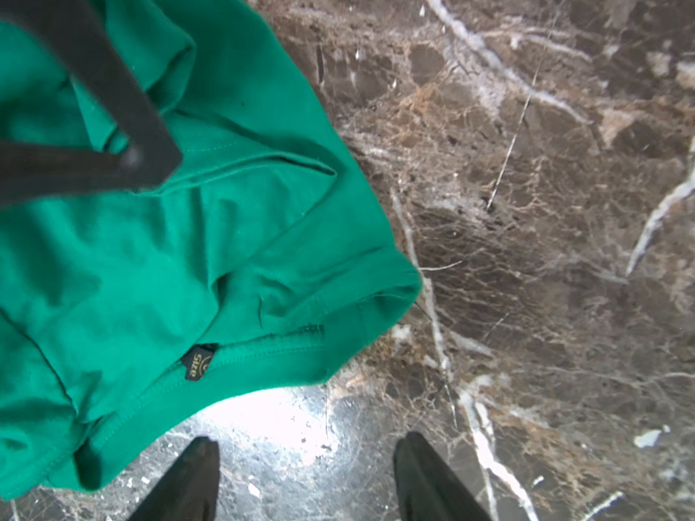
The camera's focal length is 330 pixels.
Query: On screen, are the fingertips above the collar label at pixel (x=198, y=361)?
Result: no
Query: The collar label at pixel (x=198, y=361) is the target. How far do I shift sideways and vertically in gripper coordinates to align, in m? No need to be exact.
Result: 0.05 meters to the left and 0.02 meters down
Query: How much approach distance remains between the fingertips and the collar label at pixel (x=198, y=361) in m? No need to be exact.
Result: 0.06 meters
